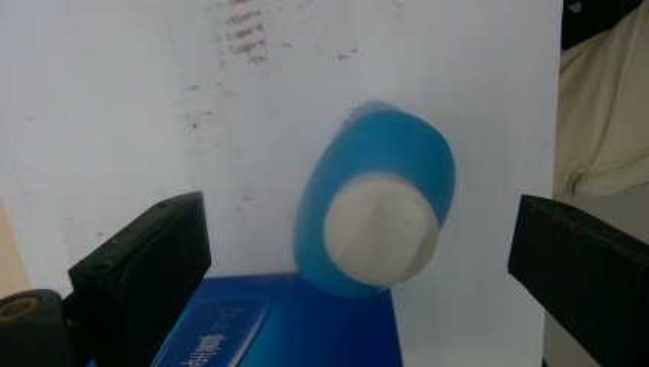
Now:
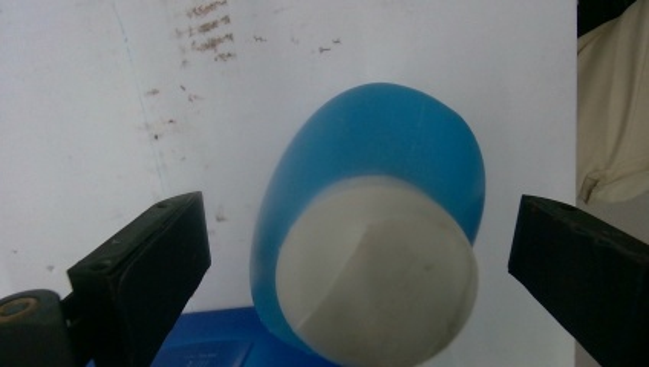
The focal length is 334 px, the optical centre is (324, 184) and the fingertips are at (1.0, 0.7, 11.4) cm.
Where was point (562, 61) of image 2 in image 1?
[543, 77]
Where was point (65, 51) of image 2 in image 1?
[120, 49]
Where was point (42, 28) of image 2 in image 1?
[101, 29]
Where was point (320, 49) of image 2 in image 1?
[339, 57]
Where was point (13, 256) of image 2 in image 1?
[68, 222]
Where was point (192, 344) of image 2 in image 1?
[223, 301]
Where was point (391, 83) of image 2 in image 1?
[397, 89]
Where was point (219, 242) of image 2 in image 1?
[245, 218]
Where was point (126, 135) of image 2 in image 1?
[168, 123]
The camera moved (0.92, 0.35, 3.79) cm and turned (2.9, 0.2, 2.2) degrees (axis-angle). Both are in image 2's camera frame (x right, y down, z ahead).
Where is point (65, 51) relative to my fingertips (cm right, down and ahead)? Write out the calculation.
Same point in image 1: (120, 49)
Lens distortion: small
With the camera's turn undone = (120, 49) rotated by (-2.9, -0.2, -2.2) degrees = (118, 76)
Shift in x = 118 - 65 = 53 px
Pixels from centre = 118 - 324 = -206 px
Depth = (focal length * move right - pixels from centre * move ahead) / shift = (334 * 0.92 - (-206) * 3.79) / 53 = (307.28 - (-780.74)) / 53 = 1088.02 / 53 = 20.5 cm
Right of the camera ≈ -16.1 cm
Down from the camera ≈ -8.3 cm
From the fingertips = (right, down, depth) - fingertips = (-16.1, -8.3, 20.5) - (1.0, 0.7, 11.4) = (-17.1, -9.0, 9.1) cm
Between the fingers? no
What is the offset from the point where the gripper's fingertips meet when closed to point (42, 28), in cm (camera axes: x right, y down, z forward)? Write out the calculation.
Same point in image 1: (101, 29)
Lens distortion: small
With the camera's turn undone = (101, 29) rotated by (-2.9, -0.2, -2.2) degrees = (99, 57)
Shift in x = 99 - 42 = 57 px
Pixels from centre = 99 - 324 = -225 px
Depth = (focal length * move right - pixels from centre * move ahead) / shift = (334 * 0.92 - (-225) * 3.79) / 57 = (307.28 - (-852.75)) / 57 = 1160.03 / 57 = 20.4 cm
Right of the camera ≈ -17.5 cm
Down from the camera ≈ -9.6 cm
From the fingertips = (right, down, depth) - fingertips = (-17.5, -9.6, 20.4) - (1.0, 0.7, 11.4) = (-18.5, -10.3, 9.0) cm
Between the fingers? no
